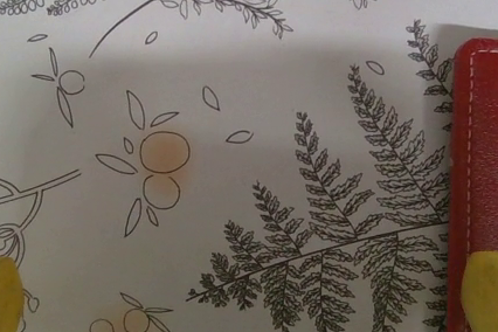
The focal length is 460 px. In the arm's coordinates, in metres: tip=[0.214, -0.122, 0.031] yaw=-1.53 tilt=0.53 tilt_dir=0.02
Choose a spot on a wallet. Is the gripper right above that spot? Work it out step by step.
Wallet: pixel (485, 84)
Going straight down, the gripper lands at: (244, 251)
Offset right in the picture ≈ 0.058 m
Offset up in the picture ≈ 0.040 m
Picture right, in the arm's axes = (cos(yaw), sin(yaw)) = (cos(-1.53), sin(-1.53)) = (0.041, -0.999)
Picture up, in the arm's axes = (-sin(yaw), cos(yaw)) = (0.999, 0.041)
Move = offset right · picture right + offset up · picture up = 0.058 · (0.041, -0.999) + 0.040 · (0.999, 0.041) = (0.042, -0.056) m
New position = tip + move = (0.214, -0.122) + (0.042, -0.056) = (0.256, -0.178) m
Length of the move = √(0.042² + (-0.056)²) = 0.070 m
Lined up (within 0.02 m)? 0.070 ≥ 0.02, so no
